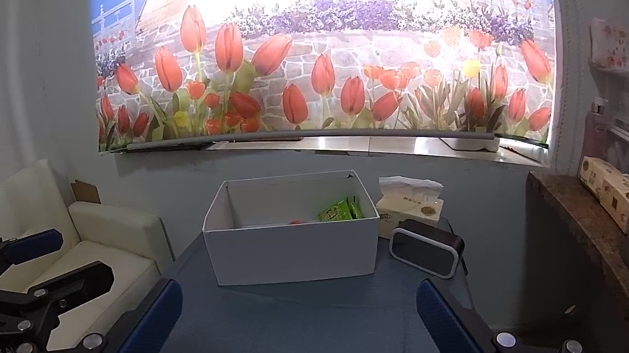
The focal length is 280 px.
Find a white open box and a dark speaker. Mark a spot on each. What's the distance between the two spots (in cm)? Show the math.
White open box: pixel (293, 253), depth ≈ 46.1 cm
Dark speaker: pixel (428, 247), depth ≈ 45.3 cm
Gap across the image ≈ 23.8 cm
Depth gap = 46.1 − 45.3 = 0.8 cm
Distance = √(gap across the image² + depth gap²) = √(23.8² + 0.8²) = 23.8 cm
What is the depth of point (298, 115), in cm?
69.5
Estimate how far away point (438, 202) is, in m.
0.546
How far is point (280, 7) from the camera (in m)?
0.564
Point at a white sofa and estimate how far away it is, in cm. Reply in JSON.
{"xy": [85, 249], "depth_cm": 103.7}
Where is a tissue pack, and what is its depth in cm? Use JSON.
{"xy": [410, 202], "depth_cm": 54.4}
